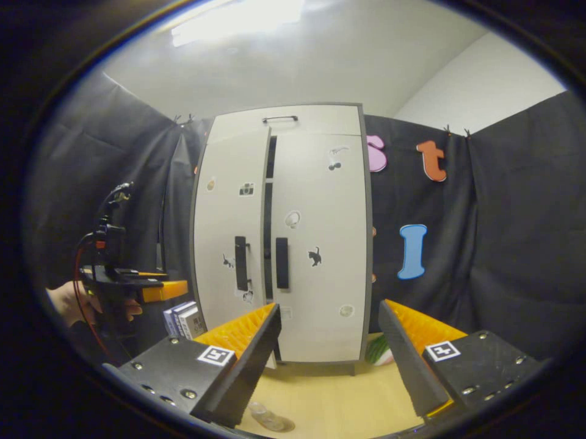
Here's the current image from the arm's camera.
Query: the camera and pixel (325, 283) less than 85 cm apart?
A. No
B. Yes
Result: B.
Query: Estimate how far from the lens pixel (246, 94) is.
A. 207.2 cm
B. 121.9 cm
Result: A.
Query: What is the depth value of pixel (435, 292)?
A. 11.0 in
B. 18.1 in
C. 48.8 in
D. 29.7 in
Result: D.
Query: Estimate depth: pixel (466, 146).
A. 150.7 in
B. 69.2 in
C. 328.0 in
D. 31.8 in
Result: D.
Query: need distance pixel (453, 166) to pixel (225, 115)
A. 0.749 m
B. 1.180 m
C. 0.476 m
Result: B.
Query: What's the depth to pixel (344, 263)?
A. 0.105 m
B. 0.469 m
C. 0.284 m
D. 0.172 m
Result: B.
